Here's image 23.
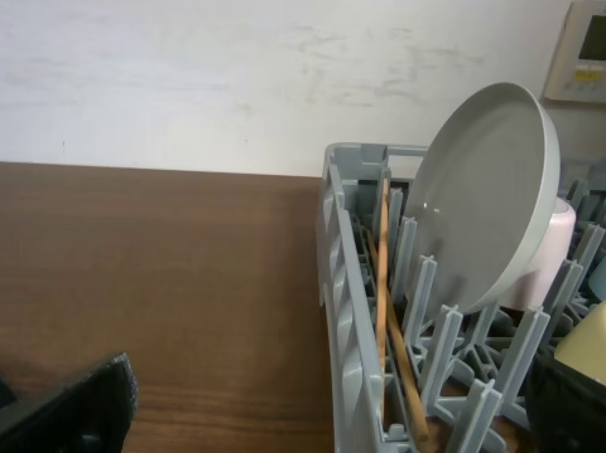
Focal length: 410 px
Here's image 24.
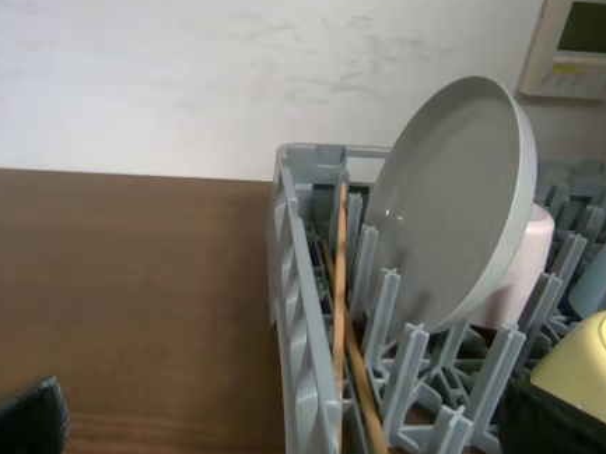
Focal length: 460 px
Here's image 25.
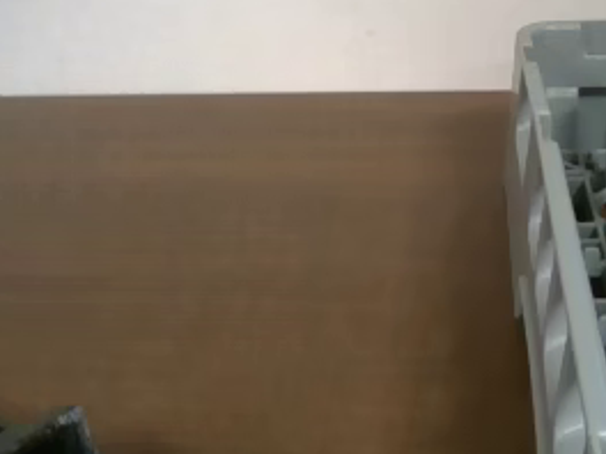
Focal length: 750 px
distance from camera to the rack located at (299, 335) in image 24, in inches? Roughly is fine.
approx. 9 inches
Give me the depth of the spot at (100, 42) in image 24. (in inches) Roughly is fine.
approx. 21 inches
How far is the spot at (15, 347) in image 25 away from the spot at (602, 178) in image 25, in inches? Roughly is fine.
approx. 14 inches
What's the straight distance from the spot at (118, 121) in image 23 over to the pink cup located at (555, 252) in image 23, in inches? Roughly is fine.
approx. 22 inches
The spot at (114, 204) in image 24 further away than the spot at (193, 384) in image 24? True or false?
true
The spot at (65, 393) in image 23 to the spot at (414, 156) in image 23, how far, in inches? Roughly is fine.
approx. 18 inches
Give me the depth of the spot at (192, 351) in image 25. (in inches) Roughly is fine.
approx. 15 inches
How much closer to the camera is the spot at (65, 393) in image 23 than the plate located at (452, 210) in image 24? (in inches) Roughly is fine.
10 inches
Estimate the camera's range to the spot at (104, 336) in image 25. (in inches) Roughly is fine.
approx. 16 inches
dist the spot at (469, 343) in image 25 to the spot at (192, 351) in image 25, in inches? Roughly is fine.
approx. 5 inches
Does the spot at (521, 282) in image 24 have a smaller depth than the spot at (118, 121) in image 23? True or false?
true
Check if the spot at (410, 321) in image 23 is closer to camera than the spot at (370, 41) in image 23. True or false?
true
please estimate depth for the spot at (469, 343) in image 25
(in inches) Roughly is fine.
approx. 14 inches
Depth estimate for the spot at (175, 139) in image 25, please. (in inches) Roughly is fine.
approx. 23 inches
